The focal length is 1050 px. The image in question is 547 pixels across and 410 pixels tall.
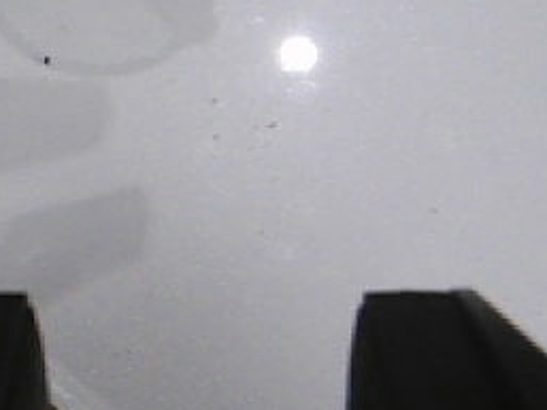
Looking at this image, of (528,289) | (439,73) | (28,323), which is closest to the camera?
(28,323)

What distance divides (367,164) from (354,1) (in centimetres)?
7.2

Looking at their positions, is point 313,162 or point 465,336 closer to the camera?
point 465,336

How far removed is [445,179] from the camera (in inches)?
15.16

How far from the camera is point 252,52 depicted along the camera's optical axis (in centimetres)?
39.8

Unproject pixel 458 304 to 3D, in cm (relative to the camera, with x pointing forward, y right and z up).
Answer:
(11.1, 1.9, -1.0)

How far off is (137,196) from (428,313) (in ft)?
0.872

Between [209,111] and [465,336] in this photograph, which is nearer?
[465,336]

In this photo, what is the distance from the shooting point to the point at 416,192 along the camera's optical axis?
38.1 cm

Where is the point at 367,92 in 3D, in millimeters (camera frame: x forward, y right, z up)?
(397, 35, 42)

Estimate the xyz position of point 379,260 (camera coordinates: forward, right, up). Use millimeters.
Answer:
(369, 36, -18)

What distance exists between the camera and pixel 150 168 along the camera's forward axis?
1.224ft

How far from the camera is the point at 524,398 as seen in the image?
94 mm

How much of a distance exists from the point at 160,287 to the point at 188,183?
4.0cm

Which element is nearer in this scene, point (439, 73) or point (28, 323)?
point (28, 323)

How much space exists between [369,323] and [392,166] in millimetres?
277

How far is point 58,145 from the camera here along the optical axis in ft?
1.224

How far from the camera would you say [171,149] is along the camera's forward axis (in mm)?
377

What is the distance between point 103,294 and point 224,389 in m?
0.051

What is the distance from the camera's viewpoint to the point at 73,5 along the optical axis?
1.306 ft

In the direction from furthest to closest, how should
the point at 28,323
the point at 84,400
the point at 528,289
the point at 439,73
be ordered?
the point at 439,73 → the point at 528,289 → the point at 84,400 → the point at 28,323

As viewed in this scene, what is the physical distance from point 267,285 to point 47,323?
0.074 m

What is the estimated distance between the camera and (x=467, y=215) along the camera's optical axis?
380 millimetres
